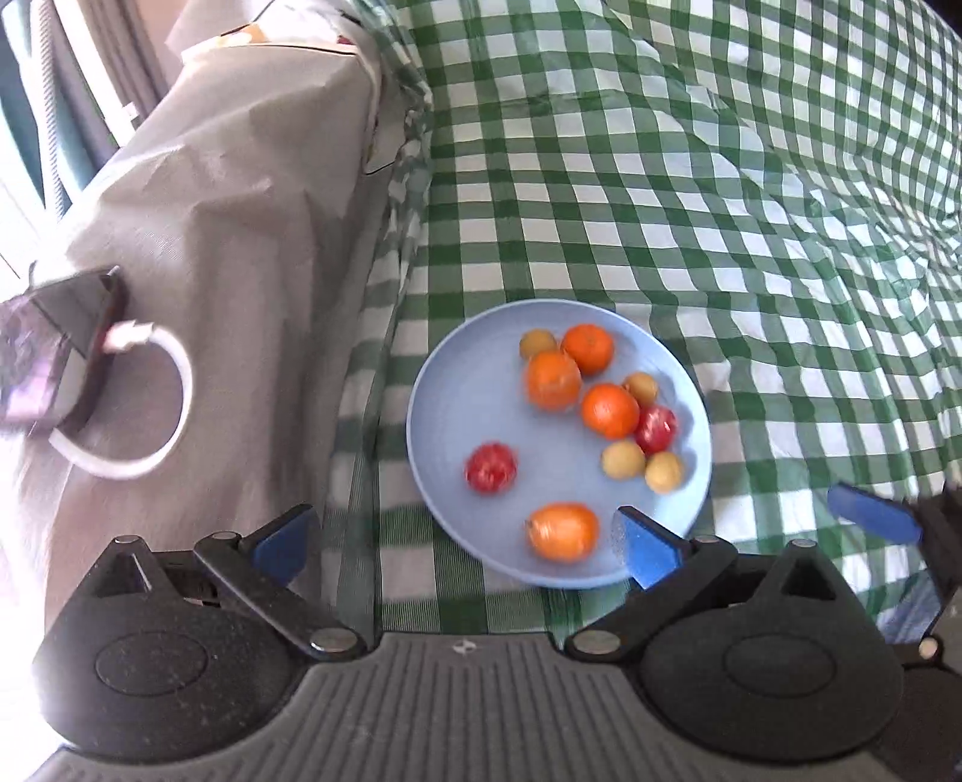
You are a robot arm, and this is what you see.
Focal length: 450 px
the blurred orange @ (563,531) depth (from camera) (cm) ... 23.2
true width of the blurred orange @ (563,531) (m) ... 0.041
